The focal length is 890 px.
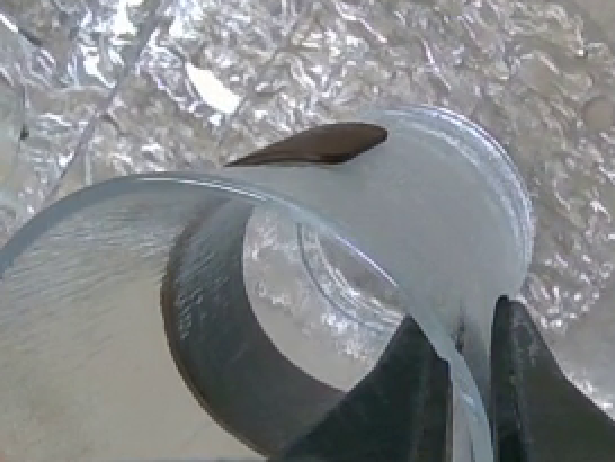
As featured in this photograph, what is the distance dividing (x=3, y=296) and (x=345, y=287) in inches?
4.75

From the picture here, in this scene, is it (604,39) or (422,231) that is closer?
(422,231)

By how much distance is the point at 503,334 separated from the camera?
0.396 feet

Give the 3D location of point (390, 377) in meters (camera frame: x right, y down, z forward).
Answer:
(0.010, 0.017, 0.106)

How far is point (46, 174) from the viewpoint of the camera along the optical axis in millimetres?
273

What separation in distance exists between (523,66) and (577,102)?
0.017 metres

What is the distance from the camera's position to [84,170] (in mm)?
269

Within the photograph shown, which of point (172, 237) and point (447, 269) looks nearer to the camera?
point (447, 269)

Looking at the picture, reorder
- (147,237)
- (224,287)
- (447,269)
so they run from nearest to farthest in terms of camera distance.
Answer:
(447,269)
(147,237)
(224,287)

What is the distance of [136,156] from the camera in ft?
0.860

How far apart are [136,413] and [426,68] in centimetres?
11.5

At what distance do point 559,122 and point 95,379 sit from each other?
0.130m

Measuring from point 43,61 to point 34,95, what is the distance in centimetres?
1.0

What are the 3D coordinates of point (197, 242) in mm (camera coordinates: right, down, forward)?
(-20, 2, 176)

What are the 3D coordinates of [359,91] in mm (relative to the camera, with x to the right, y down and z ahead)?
(14, -37, 238)

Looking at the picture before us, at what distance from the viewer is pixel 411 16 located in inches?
9.00

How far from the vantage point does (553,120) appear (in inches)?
8.82

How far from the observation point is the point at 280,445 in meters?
0.184

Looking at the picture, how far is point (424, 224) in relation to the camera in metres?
0.150

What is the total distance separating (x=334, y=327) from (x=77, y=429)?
0.108 meters

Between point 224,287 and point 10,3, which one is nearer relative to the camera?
point 224,287

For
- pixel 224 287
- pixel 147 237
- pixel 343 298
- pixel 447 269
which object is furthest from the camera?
pixel 343 298

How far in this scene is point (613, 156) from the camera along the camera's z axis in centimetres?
22.2
